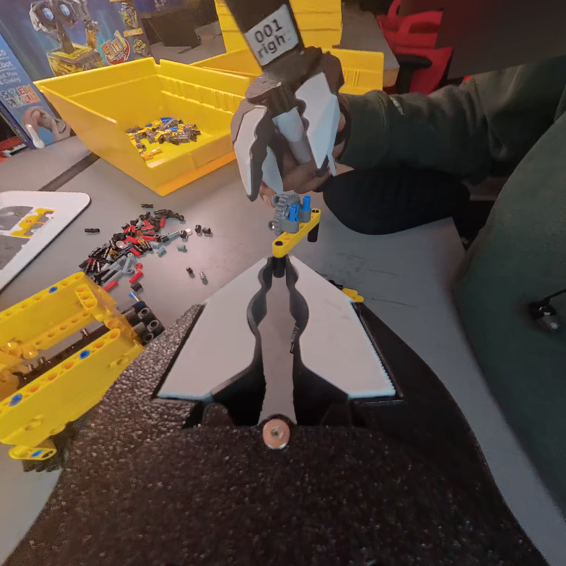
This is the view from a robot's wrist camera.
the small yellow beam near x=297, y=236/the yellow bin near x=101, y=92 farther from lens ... the yellow bin
